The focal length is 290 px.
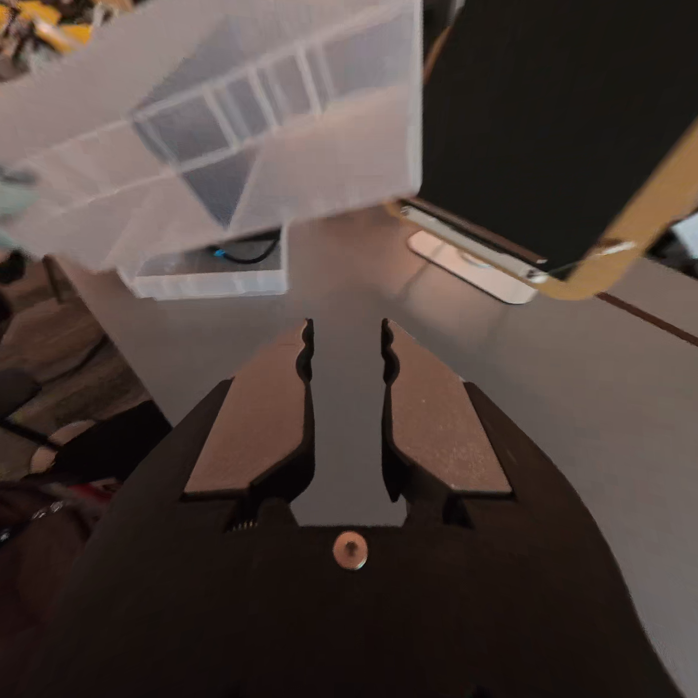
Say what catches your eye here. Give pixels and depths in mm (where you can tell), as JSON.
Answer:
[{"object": "black cable", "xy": [248, 261]}, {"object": "black board", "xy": [548, 113], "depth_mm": 328}, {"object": "grey table", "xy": [490, 378], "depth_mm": 377}]

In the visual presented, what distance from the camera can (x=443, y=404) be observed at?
85 mm

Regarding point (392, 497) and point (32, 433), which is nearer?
point (392, 497)

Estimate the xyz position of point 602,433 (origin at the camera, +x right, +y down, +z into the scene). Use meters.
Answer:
(0.293, 0.098, 0.339)

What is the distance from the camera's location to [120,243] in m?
0.210

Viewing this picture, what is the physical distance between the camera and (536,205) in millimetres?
346

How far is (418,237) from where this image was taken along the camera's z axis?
541mm

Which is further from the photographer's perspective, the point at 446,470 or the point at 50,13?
the point at 50,13

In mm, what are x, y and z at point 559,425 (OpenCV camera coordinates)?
(247, 90, 343)

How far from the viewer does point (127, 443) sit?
18.96 inches

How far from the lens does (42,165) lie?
15.9 centimetres

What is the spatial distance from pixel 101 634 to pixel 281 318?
39.4 cm

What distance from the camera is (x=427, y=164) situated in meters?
0.403

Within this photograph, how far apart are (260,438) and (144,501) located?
0.026 m

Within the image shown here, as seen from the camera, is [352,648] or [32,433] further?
[32,433]

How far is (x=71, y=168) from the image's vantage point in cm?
16.0

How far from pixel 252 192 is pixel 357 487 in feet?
0.891

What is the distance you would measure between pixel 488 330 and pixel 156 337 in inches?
18.11
